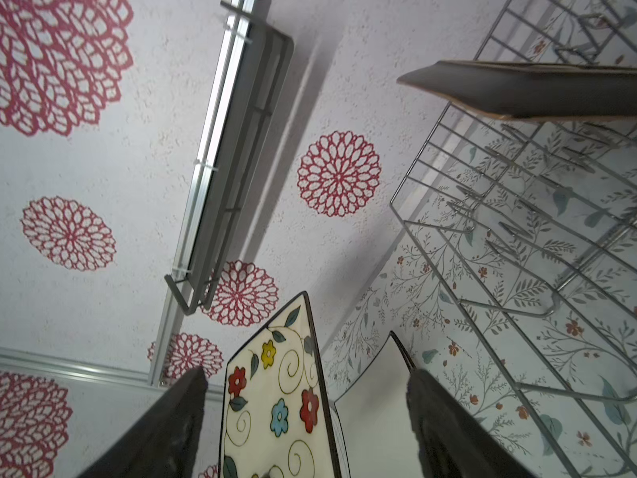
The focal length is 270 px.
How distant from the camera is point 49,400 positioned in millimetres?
663

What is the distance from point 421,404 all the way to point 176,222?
56.9 cm

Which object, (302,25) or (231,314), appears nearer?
(302,25)

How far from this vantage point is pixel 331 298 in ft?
2.319

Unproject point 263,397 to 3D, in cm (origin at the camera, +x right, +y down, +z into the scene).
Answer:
(-7.4, 19.5, 35.4)

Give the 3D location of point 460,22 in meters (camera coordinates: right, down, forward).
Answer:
(0.225, -0.324, 0.429)

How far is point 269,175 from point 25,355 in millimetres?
805

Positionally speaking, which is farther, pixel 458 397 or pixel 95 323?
pixel 95 323

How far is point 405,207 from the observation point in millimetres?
589

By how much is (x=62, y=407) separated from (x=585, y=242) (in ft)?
3.542

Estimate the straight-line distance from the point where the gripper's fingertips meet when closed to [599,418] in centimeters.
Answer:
30.0

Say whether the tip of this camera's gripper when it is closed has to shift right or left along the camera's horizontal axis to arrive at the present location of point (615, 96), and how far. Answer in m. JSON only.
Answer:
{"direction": "right", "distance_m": 0.173}

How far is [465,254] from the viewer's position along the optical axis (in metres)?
0.413

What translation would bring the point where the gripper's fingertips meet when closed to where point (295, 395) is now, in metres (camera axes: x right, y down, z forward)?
(-0.022, 0.121, 0.216)

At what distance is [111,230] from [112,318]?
0.836ft

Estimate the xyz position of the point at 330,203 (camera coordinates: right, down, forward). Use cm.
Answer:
(2.4, -7.2, 57.0)

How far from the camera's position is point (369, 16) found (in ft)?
1.348

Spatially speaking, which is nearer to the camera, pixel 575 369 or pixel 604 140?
pixel 575 369

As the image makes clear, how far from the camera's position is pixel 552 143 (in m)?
0.339

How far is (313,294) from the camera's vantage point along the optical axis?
2.280 feet

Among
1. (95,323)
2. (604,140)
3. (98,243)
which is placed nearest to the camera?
(604,140)

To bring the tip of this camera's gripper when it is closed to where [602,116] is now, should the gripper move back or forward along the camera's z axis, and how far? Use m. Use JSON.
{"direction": "forward", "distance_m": 0.053}

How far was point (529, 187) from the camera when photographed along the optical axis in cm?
35.2

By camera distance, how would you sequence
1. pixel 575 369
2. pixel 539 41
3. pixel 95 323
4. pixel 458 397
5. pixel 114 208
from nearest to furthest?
pixel 575 369 < pixel 458 397 < pixel 539 41 < pixel 114 208 < pixel 95 323

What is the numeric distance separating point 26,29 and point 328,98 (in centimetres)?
45.1

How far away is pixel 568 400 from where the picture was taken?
0.262 meters

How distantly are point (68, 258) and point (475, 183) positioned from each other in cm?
80.6
